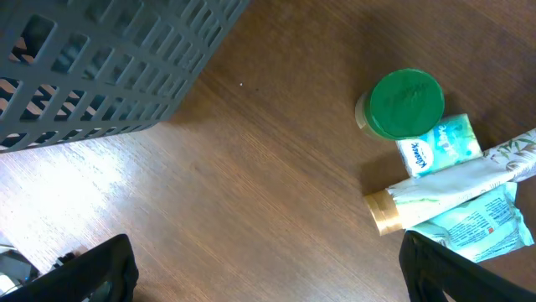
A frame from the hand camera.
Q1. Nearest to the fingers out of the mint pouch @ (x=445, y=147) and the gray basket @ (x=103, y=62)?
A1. gray basket

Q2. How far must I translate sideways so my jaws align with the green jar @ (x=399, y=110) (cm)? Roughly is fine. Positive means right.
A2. 12

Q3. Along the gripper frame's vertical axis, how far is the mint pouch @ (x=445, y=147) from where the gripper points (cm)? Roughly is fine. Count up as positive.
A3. -5

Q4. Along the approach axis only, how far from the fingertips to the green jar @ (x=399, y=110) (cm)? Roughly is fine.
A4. 17

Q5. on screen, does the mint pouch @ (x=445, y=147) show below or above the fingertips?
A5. above

